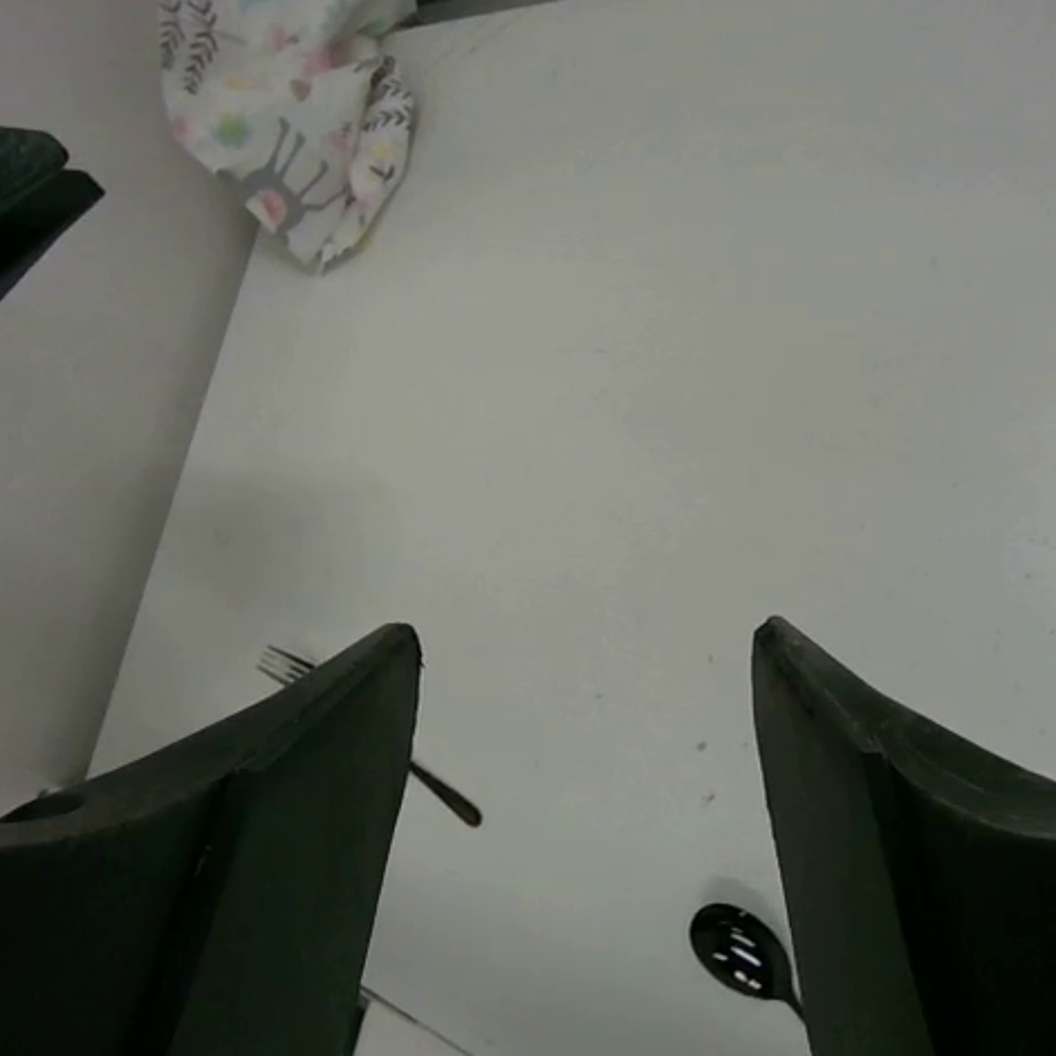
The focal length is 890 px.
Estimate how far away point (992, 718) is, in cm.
40.2
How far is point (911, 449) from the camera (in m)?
0.446
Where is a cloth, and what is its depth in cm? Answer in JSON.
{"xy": [288, 102], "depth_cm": 72.3}
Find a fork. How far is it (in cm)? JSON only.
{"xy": [279, 664], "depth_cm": 64.4}
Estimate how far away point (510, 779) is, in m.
0.524
